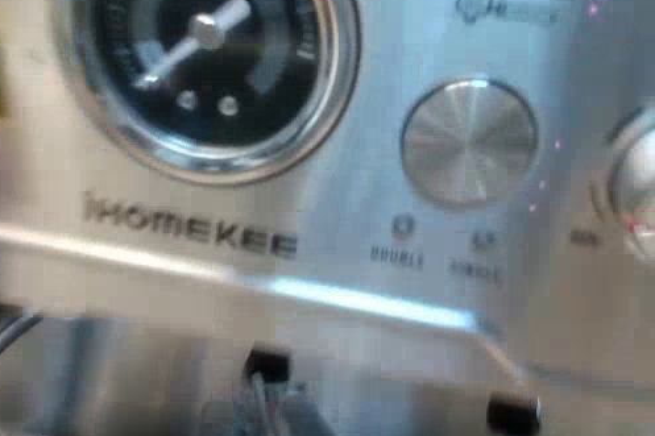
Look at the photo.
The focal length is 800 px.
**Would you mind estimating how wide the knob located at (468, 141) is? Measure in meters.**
0.022 m

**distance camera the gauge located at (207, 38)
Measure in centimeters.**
13.3 cm

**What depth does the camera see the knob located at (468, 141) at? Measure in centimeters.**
13.3 cm

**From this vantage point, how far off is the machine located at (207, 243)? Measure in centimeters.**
15.4 cm

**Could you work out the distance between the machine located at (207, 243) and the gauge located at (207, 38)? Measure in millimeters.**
39 mm

